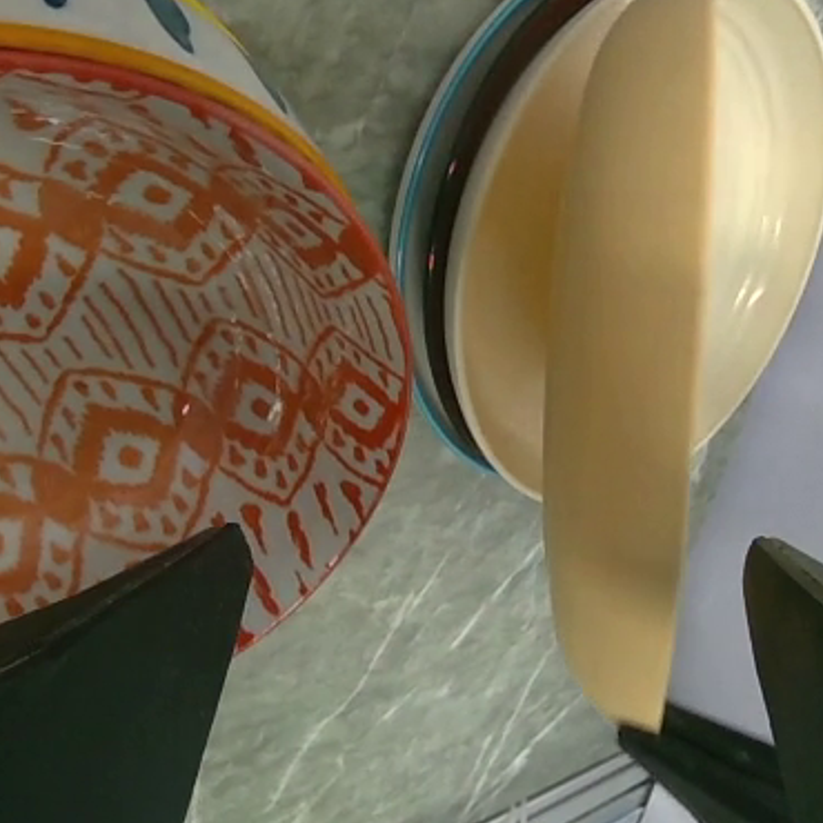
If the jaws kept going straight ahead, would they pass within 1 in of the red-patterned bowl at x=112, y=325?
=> Nope.
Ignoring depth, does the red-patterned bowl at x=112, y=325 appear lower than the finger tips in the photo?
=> Nope.
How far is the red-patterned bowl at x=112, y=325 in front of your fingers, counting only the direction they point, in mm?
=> 41 mm more.
